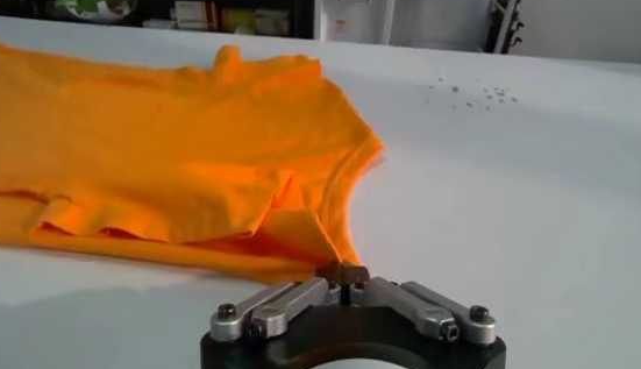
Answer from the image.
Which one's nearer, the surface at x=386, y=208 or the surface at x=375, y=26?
The surface at x=386, y=208, it seems.
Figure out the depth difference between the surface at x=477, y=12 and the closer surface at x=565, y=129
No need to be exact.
127 centimeters more distance.
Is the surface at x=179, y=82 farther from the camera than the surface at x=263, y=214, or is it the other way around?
The surface at x=179, y=82 is farther.
